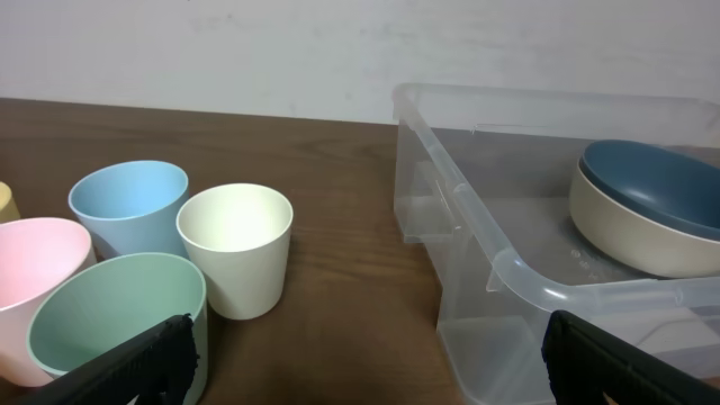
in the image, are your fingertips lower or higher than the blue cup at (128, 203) lower
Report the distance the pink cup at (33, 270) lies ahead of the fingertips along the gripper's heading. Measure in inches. 5.0 inches
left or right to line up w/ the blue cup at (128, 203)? left
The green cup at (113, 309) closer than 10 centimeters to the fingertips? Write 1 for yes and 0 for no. 0
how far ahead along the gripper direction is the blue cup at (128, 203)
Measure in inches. 7.7 inches
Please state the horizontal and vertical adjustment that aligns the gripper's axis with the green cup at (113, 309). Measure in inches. 5.9 inches left and 3.2 inches down
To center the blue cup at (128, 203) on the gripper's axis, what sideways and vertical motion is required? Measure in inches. 7.5 inches left and 2.3 inches down
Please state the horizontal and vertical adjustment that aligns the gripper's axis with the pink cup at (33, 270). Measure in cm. 22.0 centimeters left and 7.5 centimeters down
